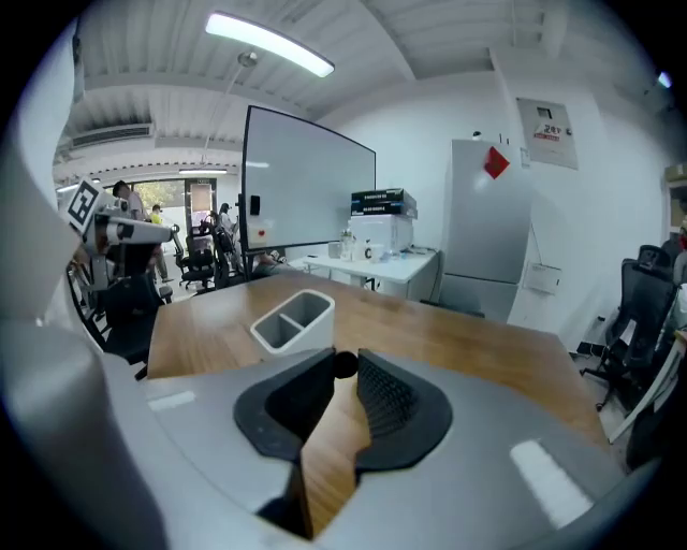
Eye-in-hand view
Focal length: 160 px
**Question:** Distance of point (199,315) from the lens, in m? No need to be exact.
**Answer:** I'd say 0.36 m.

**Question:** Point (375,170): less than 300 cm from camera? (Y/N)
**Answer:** Y

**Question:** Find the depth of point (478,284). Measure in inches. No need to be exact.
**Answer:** 33 in or so.

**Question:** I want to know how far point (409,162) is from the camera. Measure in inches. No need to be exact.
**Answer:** Maybe 57 in.

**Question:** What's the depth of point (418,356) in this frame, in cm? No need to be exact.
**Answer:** Looks like 25 cm.

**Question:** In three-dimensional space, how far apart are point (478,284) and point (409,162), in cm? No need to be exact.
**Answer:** Best guess: 136 cm.

